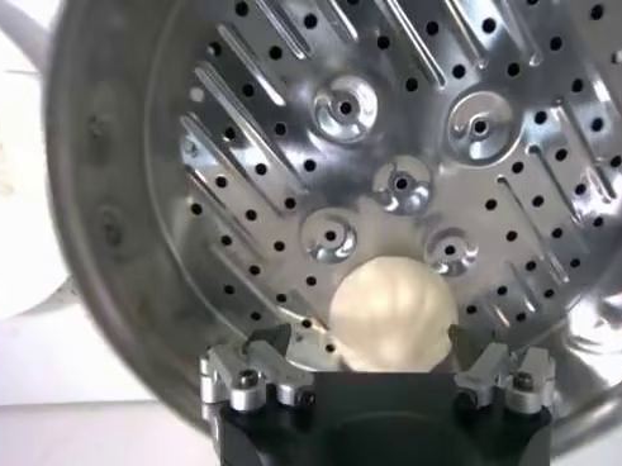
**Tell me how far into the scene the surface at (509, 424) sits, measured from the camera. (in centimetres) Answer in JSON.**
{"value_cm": 13.2}

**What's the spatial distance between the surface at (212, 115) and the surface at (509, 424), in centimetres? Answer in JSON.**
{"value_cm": 19.8}

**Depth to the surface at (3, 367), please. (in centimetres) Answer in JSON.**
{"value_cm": 49.8}

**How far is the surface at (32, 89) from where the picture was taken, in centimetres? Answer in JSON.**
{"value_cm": 18.3}

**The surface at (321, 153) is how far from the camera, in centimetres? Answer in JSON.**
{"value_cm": 23.2}

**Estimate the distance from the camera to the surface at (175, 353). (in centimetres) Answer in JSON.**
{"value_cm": 22.5}

